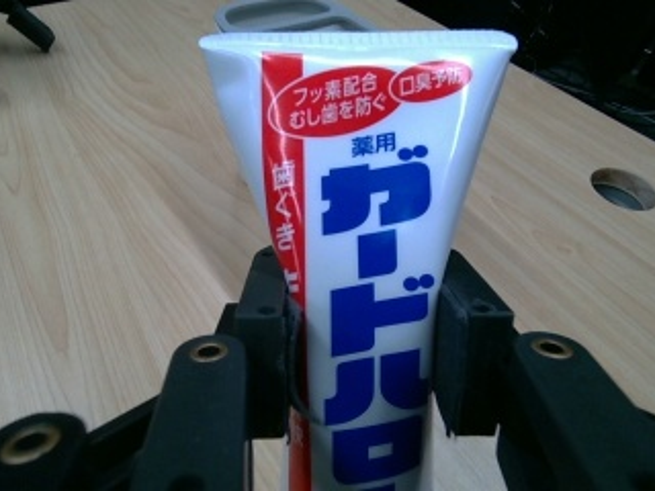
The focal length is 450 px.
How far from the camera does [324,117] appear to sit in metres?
0.071

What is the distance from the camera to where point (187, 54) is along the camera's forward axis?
449mm

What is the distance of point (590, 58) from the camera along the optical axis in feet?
6.189

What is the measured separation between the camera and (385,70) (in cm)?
6.9

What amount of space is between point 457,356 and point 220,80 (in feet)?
0.199

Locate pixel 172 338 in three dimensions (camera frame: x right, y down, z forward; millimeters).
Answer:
(-84, 51, 241)

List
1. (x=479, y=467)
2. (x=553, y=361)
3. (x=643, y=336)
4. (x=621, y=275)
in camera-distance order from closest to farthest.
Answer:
1. (x=553, y=361)
2. (x=479, y=467)
3. (x=643, y=336)
4. (x=621, y=275)

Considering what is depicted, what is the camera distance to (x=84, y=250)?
0.276 m

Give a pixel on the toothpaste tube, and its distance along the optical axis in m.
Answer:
(367, 236), 0.077 m

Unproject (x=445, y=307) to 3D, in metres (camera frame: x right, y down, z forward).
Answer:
(0.021, 0.011, 0.079)

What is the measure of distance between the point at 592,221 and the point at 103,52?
469 millimetres

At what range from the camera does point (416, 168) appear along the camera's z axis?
0.074 meters

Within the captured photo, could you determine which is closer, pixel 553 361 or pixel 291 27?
pixel 553 361

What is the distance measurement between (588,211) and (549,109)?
13.9cm

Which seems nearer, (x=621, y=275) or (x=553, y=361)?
(x=553, y=361)

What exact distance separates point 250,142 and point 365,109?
0.065ft

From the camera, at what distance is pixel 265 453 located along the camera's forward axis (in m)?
0.206

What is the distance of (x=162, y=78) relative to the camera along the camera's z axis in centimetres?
41.5

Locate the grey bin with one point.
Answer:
(281, 13)
